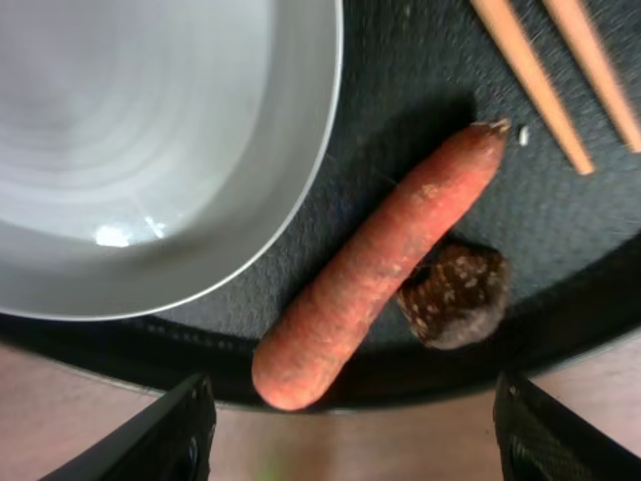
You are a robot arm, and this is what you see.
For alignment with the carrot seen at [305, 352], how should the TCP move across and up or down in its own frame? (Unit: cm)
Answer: The gripper should go 1.7 centimeters to the left and 2.9 centimeters down.
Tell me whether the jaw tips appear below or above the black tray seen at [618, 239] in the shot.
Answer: The jaw tips appear below the black tray seen at [618, 239] in the shot.
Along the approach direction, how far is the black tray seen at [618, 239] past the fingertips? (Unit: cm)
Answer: 7.1 centimeters in the pointing direction.
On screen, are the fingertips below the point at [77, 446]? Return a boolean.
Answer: False.
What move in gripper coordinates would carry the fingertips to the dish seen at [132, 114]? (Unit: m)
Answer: In the end effector's own frame, reaching the dish seen at [132, 114] takes a move of 0.068 meters to the left, 0.049 meters up and 0.065 meters forward.
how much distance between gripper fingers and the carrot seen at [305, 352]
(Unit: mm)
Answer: 59 millimeters in a straight line.
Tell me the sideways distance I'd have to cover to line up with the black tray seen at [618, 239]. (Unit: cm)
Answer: Close to 9.6 centimeters to the right.
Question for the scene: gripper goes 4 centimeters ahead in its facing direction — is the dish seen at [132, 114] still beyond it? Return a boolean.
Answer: True
